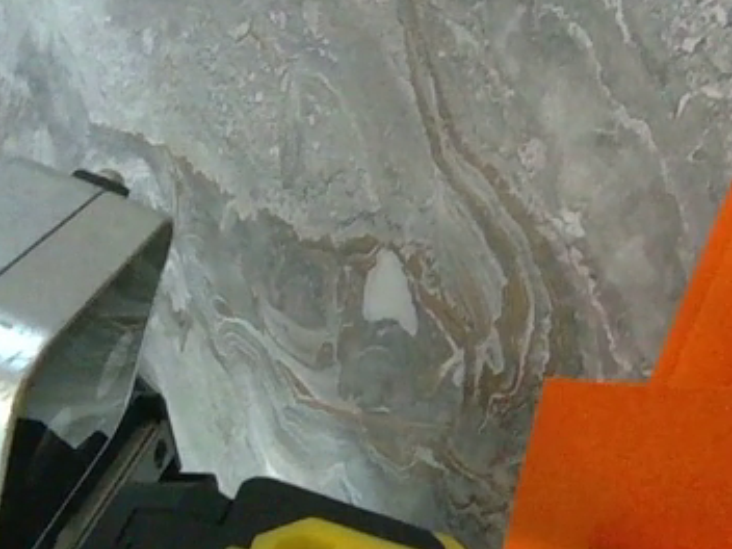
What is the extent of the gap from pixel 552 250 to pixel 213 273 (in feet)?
0.499

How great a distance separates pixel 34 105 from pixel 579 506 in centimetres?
46.4

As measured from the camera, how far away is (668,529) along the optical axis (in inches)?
2.97

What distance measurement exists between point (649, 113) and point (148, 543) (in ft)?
0.345

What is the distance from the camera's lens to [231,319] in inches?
10.13

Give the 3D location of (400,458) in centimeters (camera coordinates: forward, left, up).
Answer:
(18.2, -0.8, -4.1)

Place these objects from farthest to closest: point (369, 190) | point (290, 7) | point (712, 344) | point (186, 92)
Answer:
point (186, 92)
point (290, 7)
point (369, 190)
point (712, 344)

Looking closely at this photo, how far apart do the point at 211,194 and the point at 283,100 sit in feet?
0.186

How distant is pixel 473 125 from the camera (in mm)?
156

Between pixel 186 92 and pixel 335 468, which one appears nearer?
pixel 335 468

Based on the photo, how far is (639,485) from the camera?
0.245 feet

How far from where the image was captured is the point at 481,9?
153 mm

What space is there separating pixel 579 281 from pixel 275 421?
12.4cm

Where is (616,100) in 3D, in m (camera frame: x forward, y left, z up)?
(0.127, -0.040, 0.028)

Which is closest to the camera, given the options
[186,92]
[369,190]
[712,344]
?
[712,344]

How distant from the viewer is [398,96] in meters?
0.177

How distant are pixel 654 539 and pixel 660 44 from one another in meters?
0.075

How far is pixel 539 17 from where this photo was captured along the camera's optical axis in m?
0.141

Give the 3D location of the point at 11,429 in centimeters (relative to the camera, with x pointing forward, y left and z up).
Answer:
(8.5, 3.6, -1.6)

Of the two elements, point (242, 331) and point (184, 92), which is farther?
point (184, 92)

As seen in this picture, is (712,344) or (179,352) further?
(179,352)

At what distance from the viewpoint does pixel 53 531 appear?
0.145 metres

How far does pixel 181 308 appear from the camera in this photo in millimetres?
294
